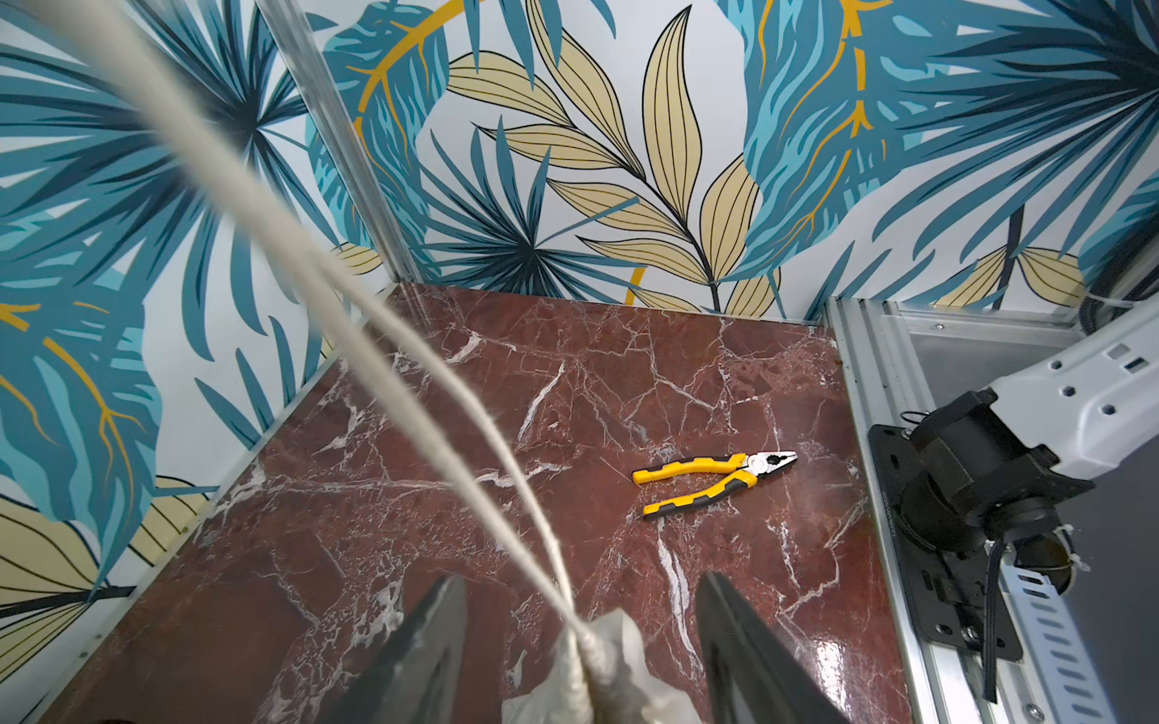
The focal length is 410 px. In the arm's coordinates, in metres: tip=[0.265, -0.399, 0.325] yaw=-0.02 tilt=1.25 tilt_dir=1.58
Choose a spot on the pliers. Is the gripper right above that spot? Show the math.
Pliers: at (750, 469)
Where the gripper would land: (583, 606)
Error right in the image ≈ 0.158 m
Error up in the image ≈ 0.194 m
Image right, in the arm's axes = (cos(yaw), sin(yaw)) = (cos(-0.02), sin(-0.02)) = (1.000, -0.020)
Image up, in the arm's axes = (-sin(yaw), cos(yaw)) = (0.020, 1.000)
Move = error right × image right + error up × image up = 0.158 × (1.000, -0.020) + 0.194 × (0.020, 1.000) = (0.162, 0.191) m
Target = tip + move = (0.265, -0.399) + (0.162, 0.191) = (0.427, -0.208) m
Length of the move = √(0.162² + 0.191²) = 0.250 m
Lined up (within 0.02 m)? 0.250 ≥ 0.02, so no
